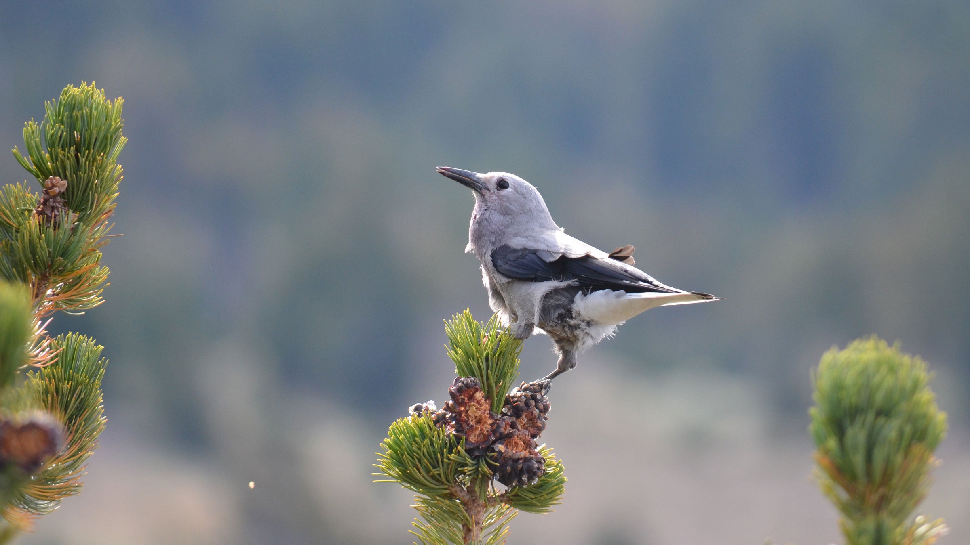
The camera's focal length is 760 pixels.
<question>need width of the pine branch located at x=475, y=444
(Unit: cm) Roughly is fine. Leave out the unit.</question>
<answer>15</answer>
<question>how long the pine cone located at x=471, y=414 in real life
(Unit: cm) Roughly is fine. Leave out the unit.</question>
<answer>7</answer>
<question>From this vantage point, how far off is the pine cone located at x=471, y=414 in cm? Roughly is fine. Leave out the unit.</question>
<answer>64</answer>
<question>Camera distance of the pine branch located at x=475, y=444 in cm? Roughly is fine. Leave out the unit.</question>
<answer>63</answer>
